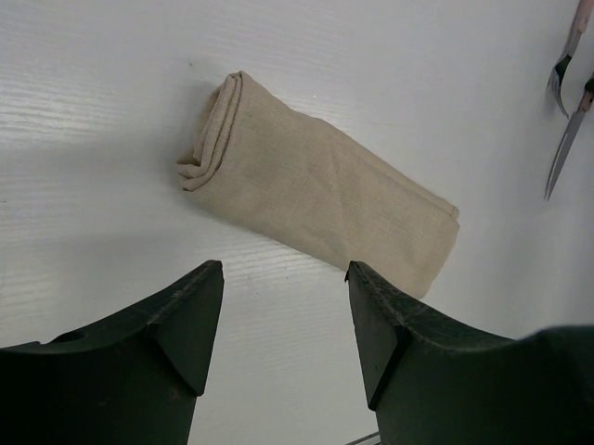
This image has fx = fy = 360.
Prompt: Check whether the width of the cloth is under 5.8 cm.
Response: no

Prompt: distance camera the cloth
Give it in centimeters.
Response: 24.5 cm

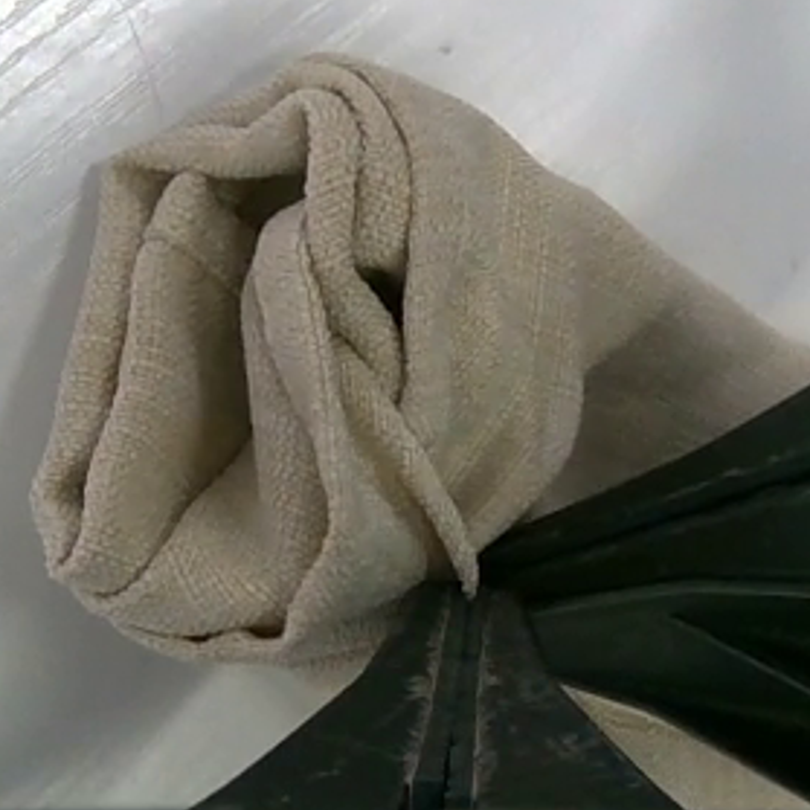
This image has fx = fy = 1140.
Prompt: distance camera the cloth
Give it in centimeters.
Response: 13.3 cm

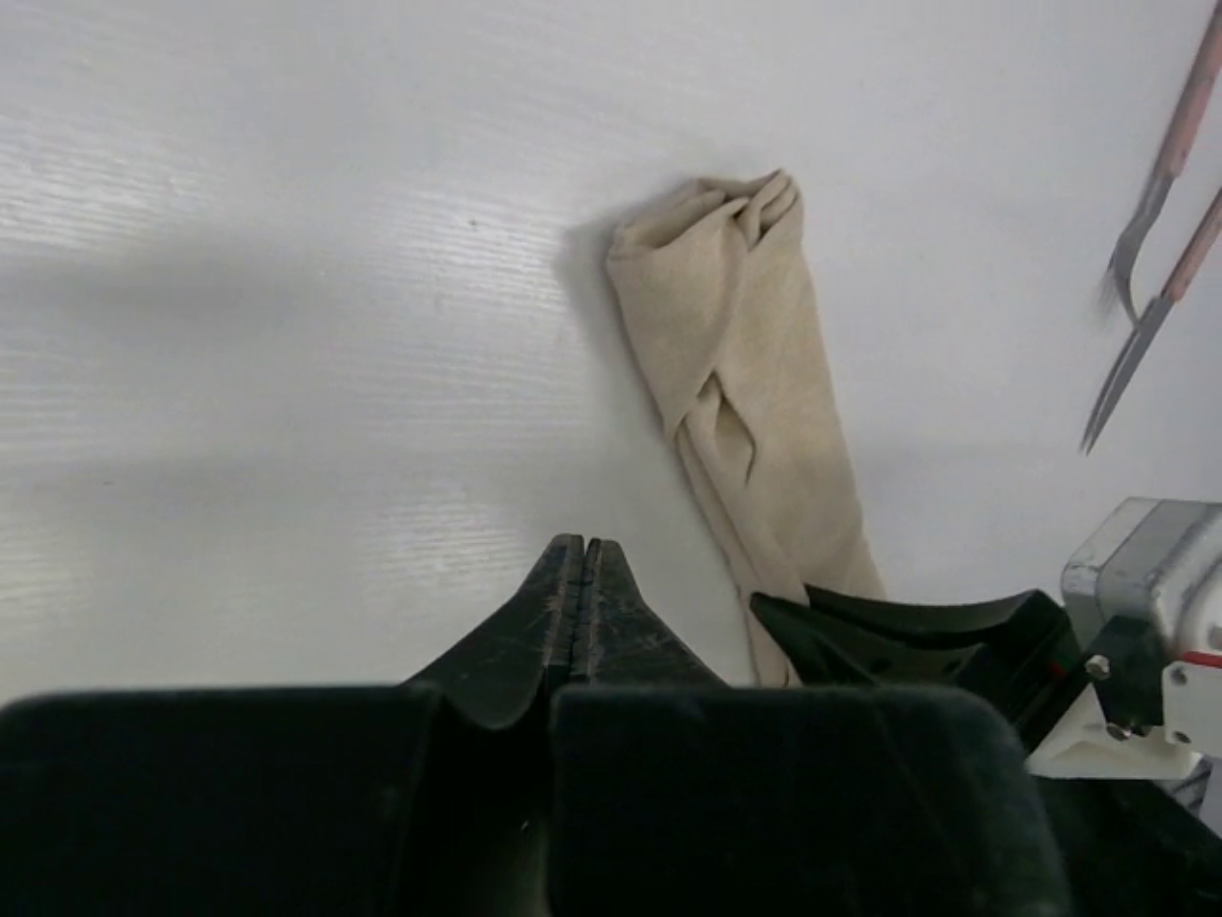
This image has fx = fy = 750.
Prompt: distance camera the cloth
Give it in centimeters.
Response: 26.9 cm

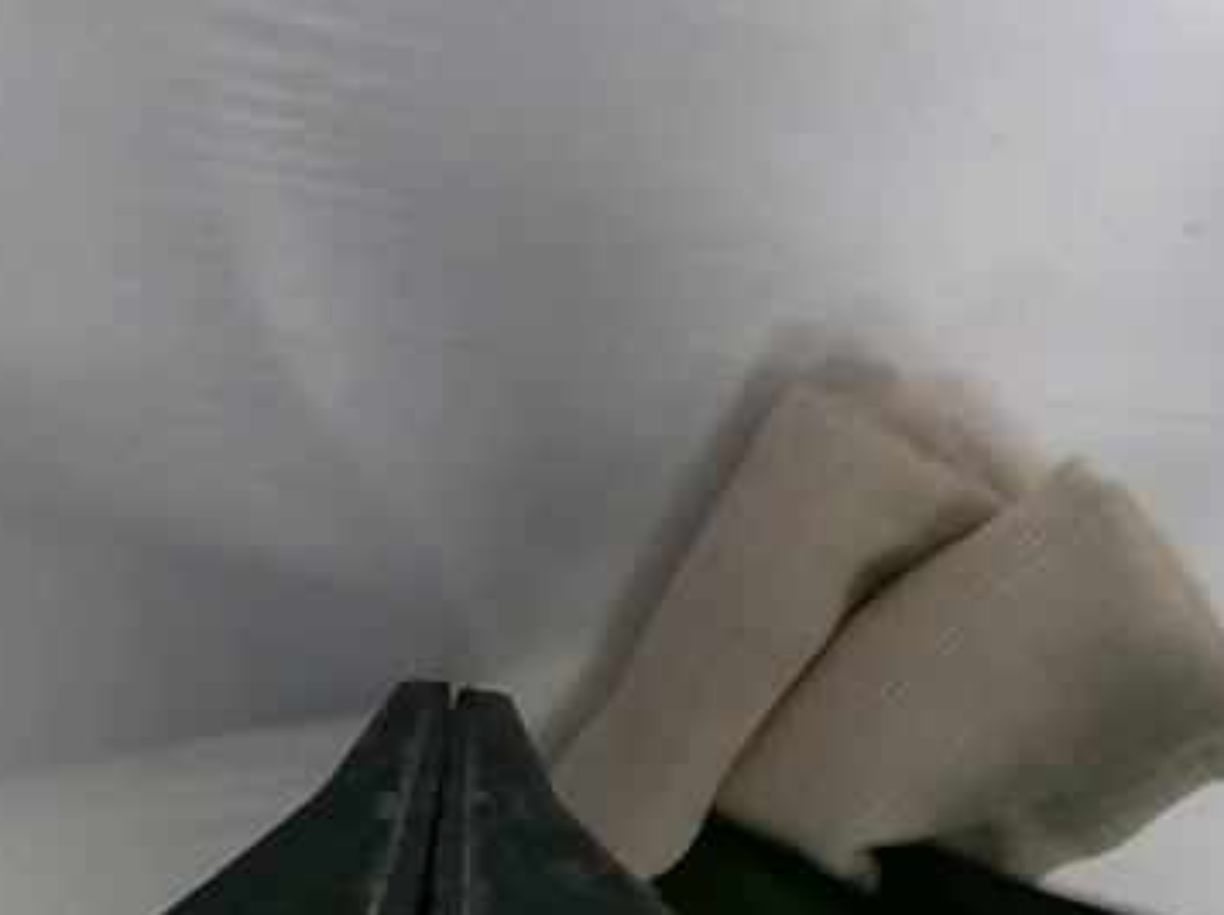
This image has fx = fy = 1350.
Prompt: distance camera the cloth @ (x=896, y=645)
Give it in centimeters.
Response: 14.7 cm

